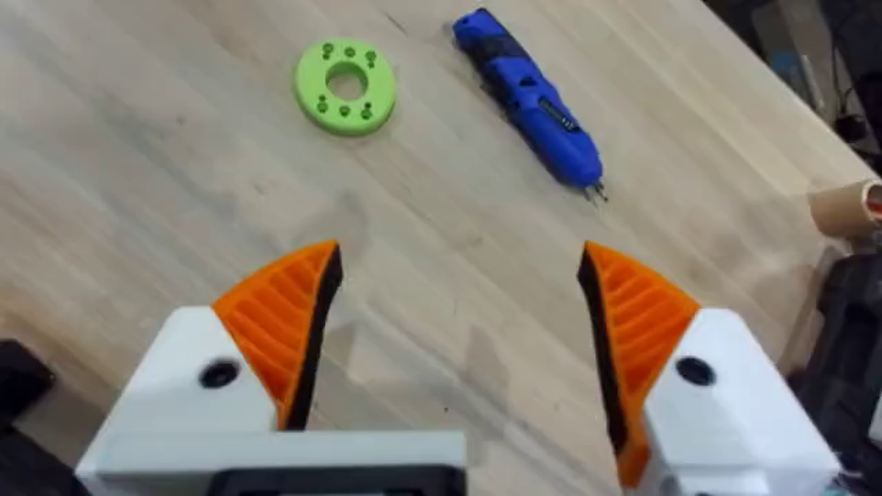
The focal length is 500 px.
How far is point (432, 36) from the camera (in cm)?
50.7
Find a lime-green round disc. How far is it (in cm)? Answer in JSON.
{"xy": [353, 117], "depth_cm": 44.9}
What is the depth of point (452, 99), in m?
0.500
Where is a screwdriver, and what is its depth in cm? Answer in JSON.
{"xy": [521, 90], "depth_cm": 47.6}
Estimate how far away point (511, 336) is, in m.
0.470
